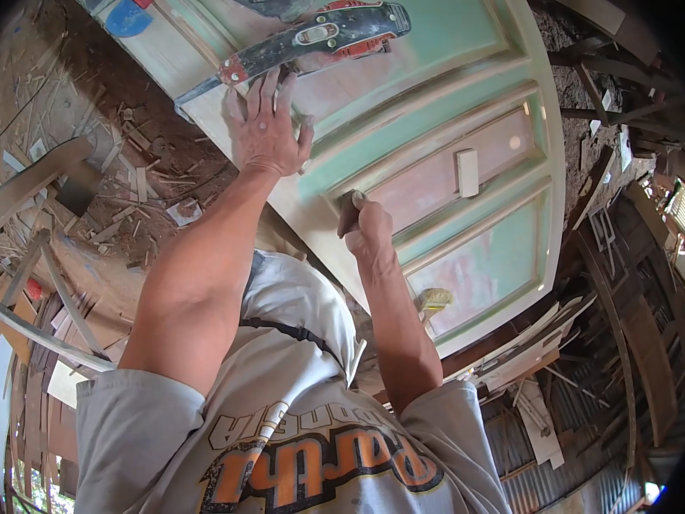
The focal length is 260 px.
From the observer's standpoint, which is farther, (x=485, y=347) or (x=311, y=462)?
(x=485, y=347)

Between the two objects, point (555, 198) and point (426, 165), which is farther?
point (555, 198)

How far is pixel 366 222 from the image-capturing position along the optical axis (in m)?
0.423

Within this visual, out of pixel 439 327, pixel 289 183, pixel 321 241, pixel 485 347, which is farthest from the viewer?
pixel 485 347

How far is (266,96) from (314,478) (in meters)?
0.456

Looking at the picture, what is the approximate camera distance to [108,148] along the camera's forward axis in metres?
0.846

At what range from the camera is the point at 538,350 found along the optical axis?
1.258 m

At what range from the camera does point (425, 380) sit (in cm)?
35.2

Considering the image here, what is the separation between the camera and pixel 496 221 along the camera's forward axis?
0.625m

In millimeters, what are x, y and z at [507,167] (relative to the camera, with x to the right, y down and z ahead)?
(405, -218, 523)

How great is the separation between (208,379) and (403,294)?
0.310m

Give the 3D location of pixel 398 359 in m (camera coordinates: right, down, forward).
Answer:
(0.086, 0.153, 0.370)

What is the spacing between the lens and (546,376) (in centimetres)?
233.5

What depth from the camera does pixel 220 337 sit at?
0.203m

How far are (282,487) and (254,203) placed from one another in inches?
12.39

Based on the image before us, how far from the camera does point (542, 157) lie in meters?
0.511

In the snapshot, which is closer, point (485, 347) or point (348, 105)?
point (348, 105)

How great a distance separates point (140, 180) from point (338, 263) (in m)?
1.206

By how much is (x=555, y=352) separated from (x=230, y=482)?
2124mm

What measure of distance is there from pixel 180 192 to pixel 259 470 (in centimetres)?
136.3

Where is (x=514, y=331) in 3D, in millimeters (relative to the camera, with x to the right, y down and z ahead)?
(913, 374, 1130)

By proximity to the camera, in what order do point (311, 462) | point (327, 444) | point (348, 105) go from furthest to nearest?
point (348, 105) > point (327, 444) > point (311, 462)

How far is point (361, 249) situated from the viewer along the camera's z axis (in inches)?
16.62
